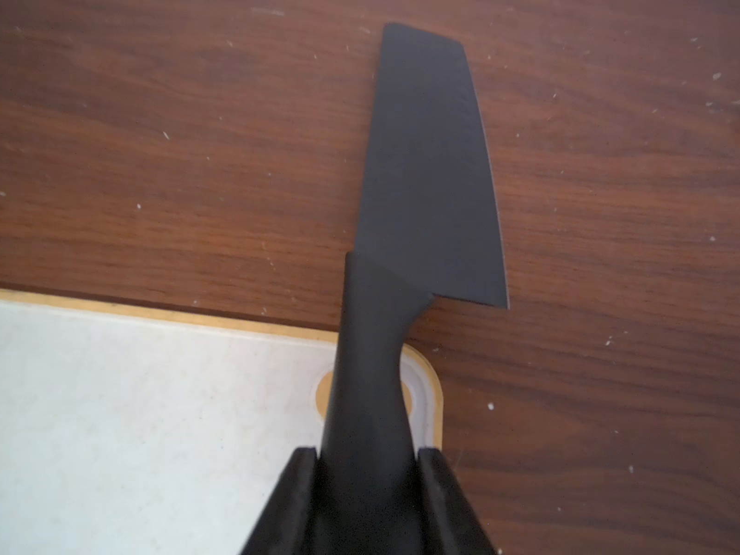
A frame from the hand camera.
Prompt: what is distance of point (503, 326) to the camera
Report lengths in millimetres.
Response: 169 mm

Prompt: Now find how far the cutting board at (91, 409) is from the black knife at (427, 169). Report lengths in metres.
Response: 0.200 m

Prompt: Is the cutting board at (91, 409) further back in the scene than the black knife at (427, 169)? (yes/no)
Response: no

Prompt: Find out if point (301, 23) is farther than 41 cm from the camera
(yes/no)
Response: no

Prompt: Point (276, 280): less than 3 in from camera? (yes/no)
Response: no

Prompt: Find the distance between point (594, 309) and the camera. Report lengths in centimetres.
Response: 17.8 cm

